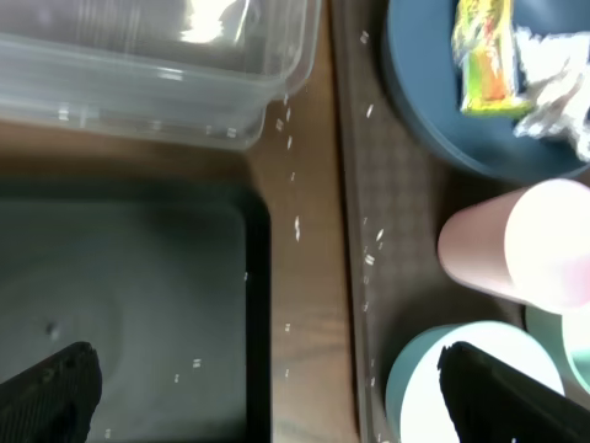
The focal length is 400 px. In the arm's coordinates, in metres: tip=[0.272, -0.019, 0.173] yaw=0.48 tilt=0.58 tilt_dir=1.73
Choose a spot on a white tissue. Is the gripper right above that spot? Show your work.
White tissue: at (564, 78)
Spot straight below the gripper: (212, 296)
Offset right in the picture ≈ 0.260 m
Offset up in the picture ≈ 0.164 m
Picture right, in the arm's axes = (cos(yaw), sin(yaw)) = (cos(0.48), sin(0.48)) = (0.887, 0.462)
Picture up, in the arm's axes = (-sin(yaw), cos(yaw)) = (-0.462, 0.887)
Move = offset right × picture right + offset up × picture up = 0.260 × (0.887, 0.462) + 0.164 × (-0.462, 0.887) = (0.155, 0.266) m
New position = tip + move = (0.272, -0.019) + (0.155, 0.266) = (0.427, 0.247) m
Distance to move = √(0.155² + 0.266²) = 0.308 m
Lined up (within 0.02 m)? 0.308 ≥ 0.02, so no
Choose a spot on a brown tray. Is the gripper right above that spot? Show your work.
Brown tray: at (406, 191)
Spot straight below the gripper: (212, 296)
Offset right in the picture ≈ 0.144 m
Offset up in the picture ≈ 0.077 m
Picture right, in the arm's axes = (cos(yaw), sin(yaw)) = (cos(0.48), sin(0.48)) = (0.887, 0.462)
Picture up, in the arm's axes = (-sin(yaw), cos(yaw)) = (-0.462, 0.887)
Move = offset right × picture right + offset up × picture up = 0.144 × (0.887, 0.462) + 0.077 × (-0.462, 0.887) = (0.092, 0.135) m
New position = tip + move = (0.272, -0.019) + (0.092, 0.135) = (0.364, 0.116) m
Distance to move = √(0.092² + 0.135²) = 0.163 m
Lined up (within 0.02 m)? 0.163 ≥ 0.02, so no
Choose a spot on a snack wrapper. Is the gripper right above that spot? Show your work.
Snack wrapper: at (482, 41)
Spot straight below the gripper: (212, 296)
Offset right in the picture ≈ 0.200 m
Offset up in the picture ≈ 0.193 m
Picture right, in the arm's axes = (cos(yaw), sin(yaw)) = (cos(0.48), sin(0.48)) = (0.887, 0.462)
Picture up, in the arm's axes = (-sin(yaw), cos(yaw)) = (-0.462, 0.887)
Move = offset right × picture right + offset up × picture up = 0.200 × (0.887, 0.462) + 0.193 × (-0.462, 0.887) = (0.088, 0.264) m
New position = tip + move = (0.272, -0.019) + (0.088, 0.264) = (0.360, 0.245) m
Distance to move = √(0.088² + 0.264²) = 0.278 m
Lined up (within 0.02 m)? 0.278 ≥ 0.02, so no
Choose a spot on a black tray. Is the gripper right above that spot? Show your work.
Black tray: at (26, 266)
Spot straight below the gripper: (212, 296)
Offset right in the picture ≈ -0.119 m
Offset up in the picture ≈ 0.019 m
Picture right, in the arm's axes = (cos(yaw), sin(yaw)) = (cos(0.48), sin(0.48)) = (0.887, 0.462)
Picture up, in the arm's axes = (-sin(yaw), cos(yaw)) = (-0.462, 0.887)
Move = offset right × picture right + offset up × picture up = -0.119 × (0.887, 0.462) + 0.019 × (-0.462, 0.887) = (-0.114, -0.038) m
New position = tip + move = (0.272, -0.019) + (-0.114, -0.038) = (0.158, -0.057) m
Distance to move = √((-0.114)² + (-0.038)²) = 0.120 m
Lined up (within 0.02 m)? 0.120 ≥ 0.02, so no
